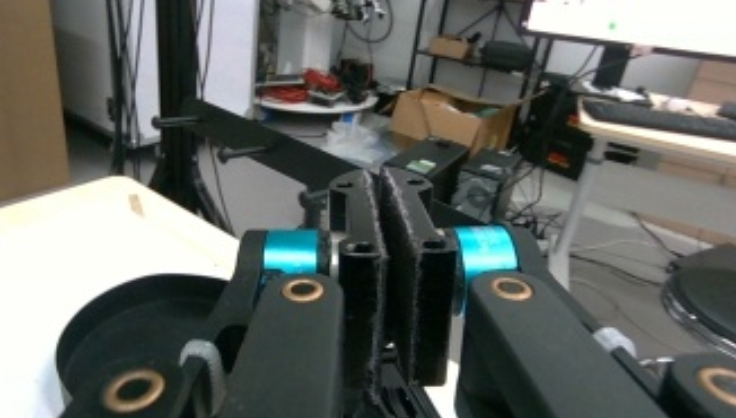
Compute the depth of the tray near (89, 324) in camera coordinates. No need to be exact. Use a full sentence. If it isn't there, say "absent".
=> From the look of it, the tray near (89, 324) is 0.4 meters from the camera.
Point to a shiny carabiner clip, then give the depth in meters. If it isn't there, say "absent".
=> absent
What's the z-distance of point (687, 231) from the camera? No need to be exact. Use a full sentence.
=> Measured from the camera, point (687, 231) is 2.3 meters away.
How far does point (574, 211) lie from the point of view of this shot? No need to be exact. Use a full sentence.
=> Looking through the camera, point (574, 211) is about 1.7 meters away.
